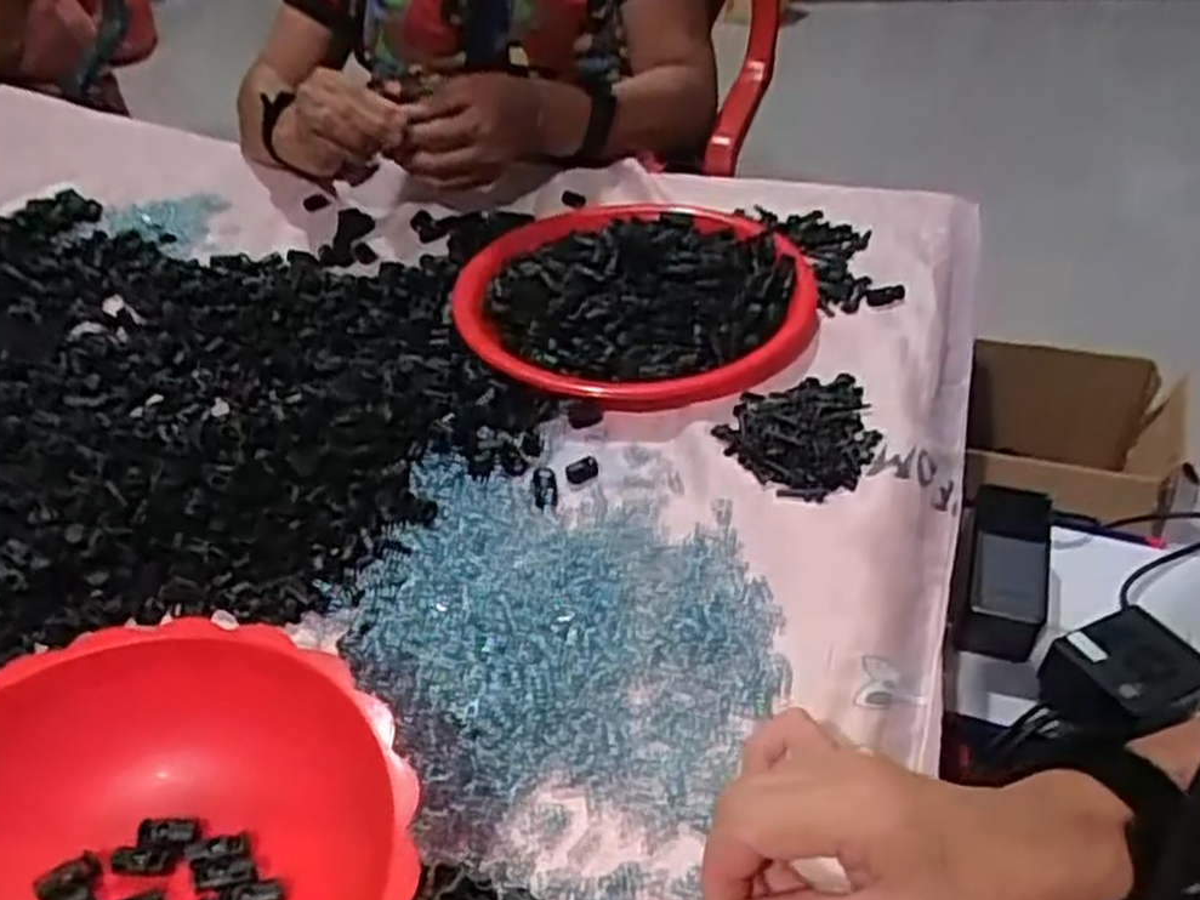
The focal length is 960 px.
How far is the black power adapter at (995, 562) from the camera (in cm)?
71.8
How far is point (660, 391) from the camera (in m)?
0.707
